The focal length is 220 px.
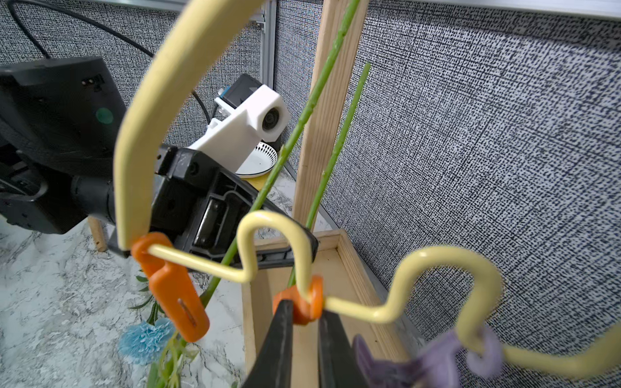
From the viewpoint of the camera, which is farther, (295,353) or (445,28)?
(295,353)

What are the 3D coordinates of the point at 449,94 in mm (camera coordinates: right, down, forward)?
(201, -135, 322)

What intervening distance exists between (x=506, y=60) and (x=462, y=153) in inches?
4.35

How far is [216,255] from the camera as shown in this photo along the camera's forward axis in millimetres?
140

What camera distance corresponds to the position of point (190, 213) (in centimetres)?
13.6

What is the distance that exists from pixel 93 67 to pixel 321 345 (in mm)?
204

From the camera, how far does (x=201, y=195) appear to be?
136 millimetres

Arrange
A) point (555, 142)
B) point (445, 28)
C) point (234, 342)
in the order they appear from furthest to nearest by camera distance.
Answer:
1. point (234, 342)
2. point (445, 28)
3. point (555, 142)

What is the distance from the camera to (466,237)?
343 mm

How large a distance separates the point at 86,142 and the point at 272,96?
12.8 cm

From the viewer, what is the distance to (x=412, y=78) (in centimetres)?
36.4

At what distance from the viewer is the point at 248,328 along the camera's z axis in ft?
1.11

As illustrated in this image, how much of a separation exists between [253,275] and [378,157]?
0.41 m

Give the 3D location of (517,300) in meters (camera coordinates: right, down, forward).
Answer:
(0.273, 0.130, 0.302)

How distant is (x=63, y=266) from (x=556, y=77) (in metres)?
0.79

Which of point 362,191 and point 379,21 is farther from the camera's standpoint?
point 362,191

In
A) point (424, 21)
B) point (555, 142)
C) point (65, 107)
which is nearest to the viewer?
point (65, 107)

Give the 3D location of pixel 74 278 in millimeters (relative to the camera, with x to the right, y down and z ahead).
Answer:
(-438, 146, 397)

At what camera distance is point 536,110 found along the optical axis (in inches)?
9.80

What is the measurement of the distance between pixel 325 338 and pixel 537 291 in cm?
35.2

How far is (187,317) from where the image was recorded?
0.395 feet

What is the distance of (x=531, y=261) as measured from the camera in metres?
0.28

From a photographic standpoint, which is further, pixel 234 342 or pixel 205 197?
pixel 234 342
